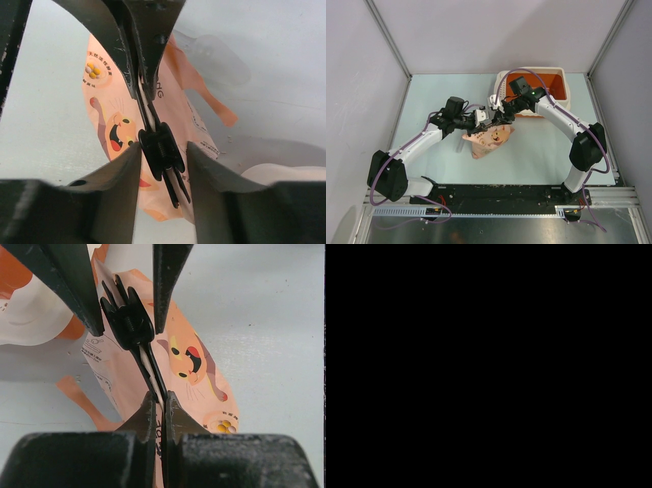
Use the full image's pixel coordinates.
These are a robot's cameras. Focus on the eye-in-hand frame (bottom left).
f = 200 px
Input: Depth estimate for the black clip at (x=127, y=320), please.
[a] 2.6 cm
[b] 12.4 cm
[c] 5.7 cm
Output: b
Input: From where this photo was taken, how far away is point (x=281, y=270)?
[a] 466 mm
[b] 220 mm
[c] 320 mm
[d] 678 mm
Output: c
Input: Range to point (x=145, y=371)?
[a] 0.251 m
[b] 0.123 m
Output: b
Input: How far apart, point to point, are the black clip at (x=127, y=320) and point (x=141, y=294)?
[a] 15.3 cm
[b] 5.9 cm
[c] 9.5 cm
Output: b
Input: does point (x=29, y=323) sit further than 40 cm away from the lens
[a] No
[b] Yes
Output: a
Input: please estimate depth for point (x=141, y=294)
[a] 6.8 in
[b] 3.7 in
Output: a
